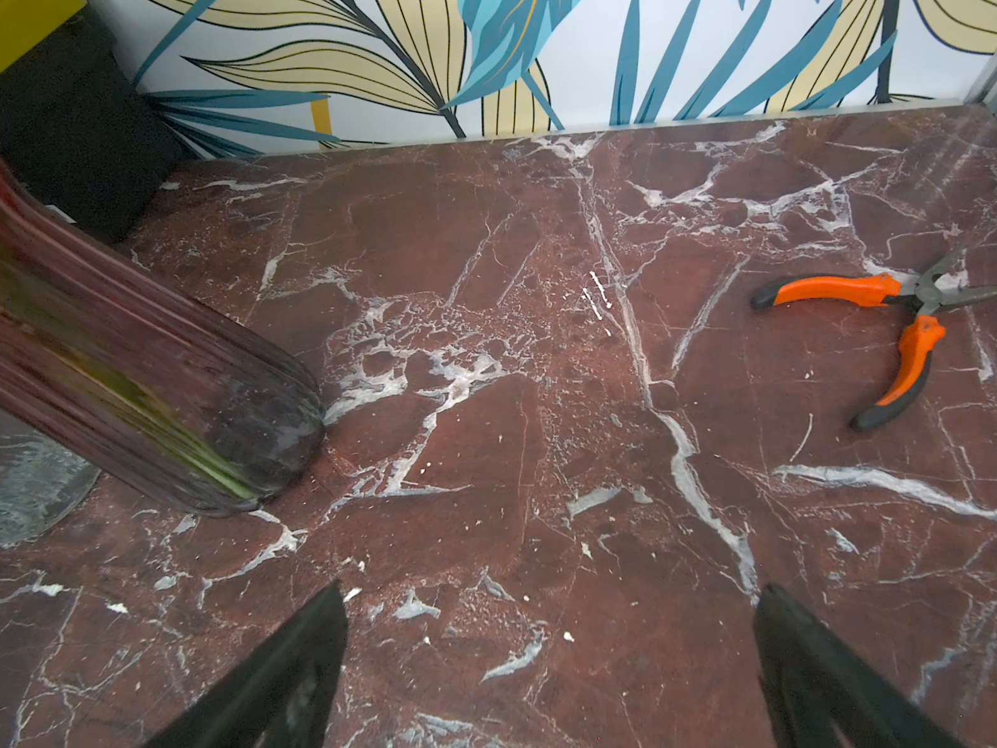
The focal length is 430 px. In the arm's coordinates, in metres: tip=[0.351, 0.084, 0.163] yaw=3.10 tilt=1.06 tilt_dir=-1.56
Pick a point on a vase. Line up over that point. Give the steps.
Vase: pixel (113, 362)
Where the gripper would land: (577, 644)
Offset right in the picture ≈ -0.188 m
Offset up in the picture ≈ 0.087 m
Picture right, in the arm's axes = (cos(yaw), sin(yaw)) = (cos(3.10), sin(3.10)) = (-0.999, 0.042)
Picture up, in the arm's axes = (-sin(yaw), cos(yaw)) = (-0.042, -0.999)
Move = offset right × picture right + offset up × picture up = -0.188 × (-0.999, 0.042) + 0.087 × (-0.042, -0.999) = (0.184, -0.095) m
Goal = tip + move = (0.351, 0.084) + (0.184, -0.095) = (0.535, -0.011) m
Length of the move = √(0.184² + (-0.095)²) = 0.207 m
Lined up to begin with (within 0.02 m)? 0.207 ≥ 0.02, so no
